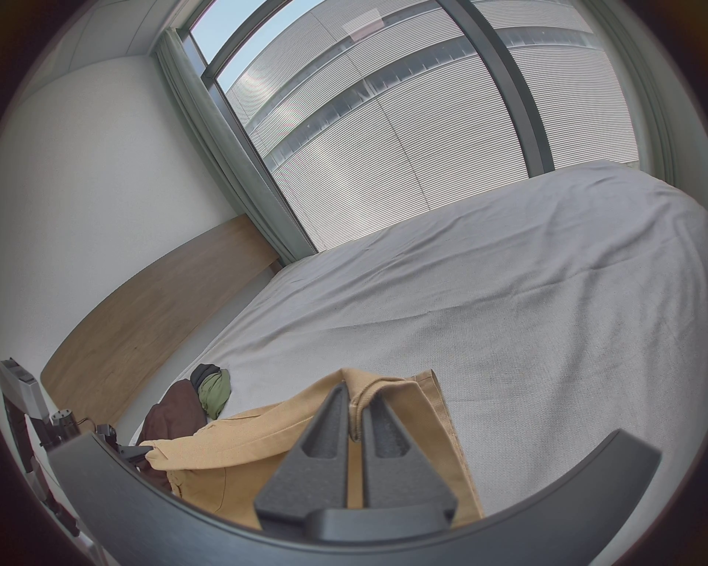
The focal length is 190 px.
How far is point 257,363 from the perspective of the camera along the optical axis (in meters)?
0.432

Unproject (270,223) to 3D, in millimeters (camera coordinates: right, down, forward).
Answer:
(-518, -377, 1110)

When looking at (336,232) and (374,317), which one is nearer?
(374,317)

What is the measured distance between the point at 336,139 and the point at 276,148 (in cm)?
40.9

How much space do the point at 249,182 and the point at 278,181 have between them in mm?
191

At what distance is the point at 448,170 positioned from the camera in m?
0.800

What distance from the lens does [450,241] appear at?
18.46 inches

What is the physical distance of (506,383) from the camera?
153mm

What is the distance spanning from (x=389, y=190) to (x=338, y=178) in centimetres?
29.6

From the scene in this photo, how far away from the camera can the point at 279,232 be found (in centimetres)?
114.2

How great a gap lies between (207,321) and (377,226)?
1.053 metres

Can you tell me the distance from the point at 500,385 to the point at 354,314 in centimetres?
29.9

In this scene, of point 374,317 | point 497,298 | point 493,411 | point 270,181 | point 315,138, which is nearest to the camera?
point 493,411

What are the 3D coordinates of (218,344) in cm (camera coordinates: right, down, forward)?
(-55.8, 25.3, 66.8)

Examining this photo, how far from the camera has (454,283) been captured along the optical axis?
0.329 m

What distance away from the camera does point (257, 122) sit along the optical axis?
2.999ft

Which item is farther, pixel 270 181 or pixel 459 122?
pixel 270 181

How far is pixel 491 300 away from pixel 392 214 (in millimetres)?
860

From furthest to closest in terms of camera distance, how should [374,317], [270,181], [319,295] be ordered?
[270,181]
[319,295]
[374,317]

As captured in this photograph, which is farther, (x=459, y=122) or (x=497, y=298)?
(x=459, y=122)

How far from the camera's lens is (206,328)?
812mm

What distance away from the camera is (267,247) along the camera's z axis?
1221mm

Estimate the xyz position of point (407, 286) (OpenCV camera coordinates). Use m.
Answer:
(0.115, 0.006, 0.400)
